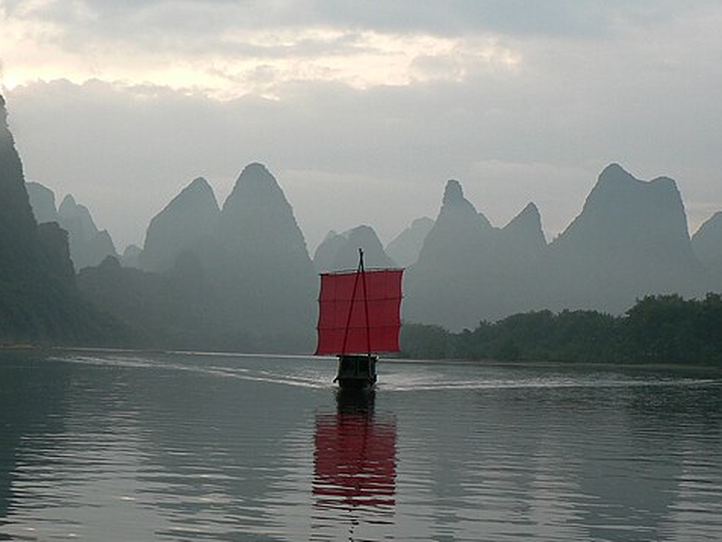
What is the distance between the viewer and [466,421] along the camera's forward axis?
49.4m

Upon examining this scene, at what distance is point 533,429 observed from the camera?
45.1m

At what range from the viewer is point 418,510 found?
817 inches

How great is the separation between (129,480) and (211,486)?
1935 millimetres

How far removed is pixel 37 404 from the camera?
4934 centimetres

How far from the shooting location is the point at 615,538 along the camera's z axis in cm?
1833

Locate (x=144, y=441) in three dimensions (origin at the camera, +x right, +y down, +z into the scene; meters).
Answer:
(-6.64, 5.23, 34.13)

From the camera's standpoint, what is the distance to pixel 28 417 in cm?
4187

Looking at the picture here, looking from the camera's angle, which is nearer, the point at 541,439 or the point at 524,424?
the point at 541,439

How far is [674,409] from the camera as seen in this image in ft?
205

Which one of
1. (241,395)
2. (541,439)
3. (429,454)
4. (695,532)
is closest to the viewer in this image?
(695,532)

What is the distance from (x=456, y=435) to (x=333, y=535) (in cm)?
2417

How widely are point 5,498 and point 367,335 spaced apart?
190ft

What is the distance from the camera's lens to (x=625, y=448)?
3659 cm

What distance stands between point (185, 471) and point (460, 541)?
10.5 metres

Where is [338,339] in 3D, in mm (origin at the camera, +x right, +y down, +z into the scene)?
(-1612, 4896, 79462)

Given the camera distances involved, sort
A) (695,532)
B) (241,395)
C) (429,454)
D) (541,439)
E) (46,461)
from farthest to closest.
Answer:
1. (241,395)
2. (541,439)
3. (429,454)
4. (46,461)
5. (695,532)

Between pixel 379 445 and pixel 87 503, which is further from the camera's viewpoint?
pixel 379 445

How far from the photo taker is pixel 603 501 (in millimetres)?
23048

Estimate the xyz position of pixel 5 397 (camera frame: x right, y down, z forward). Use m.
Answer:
(-17.02, 6.05, 53.14)

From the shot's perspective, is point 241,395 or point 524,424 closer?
point 524,424

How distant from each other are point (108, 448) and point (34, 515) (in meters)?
12.8

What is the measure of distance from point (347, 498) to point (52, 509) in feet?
19.6
